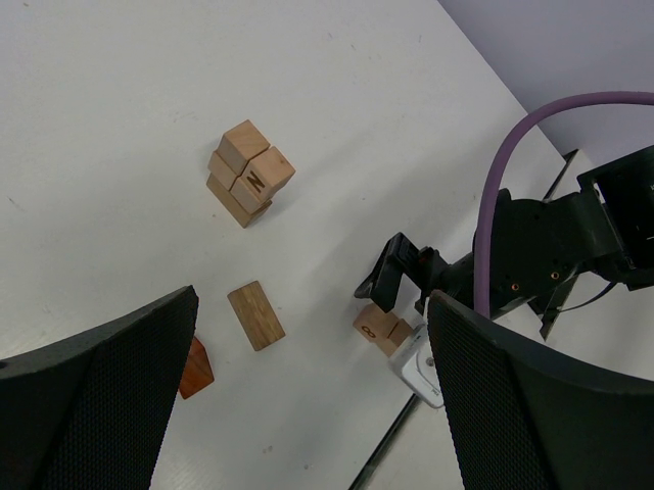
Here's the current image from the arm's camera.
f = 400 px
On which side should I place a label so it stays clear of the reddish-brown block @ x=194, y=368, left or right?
right
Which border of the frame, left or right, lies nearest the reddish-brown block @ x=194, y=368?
left
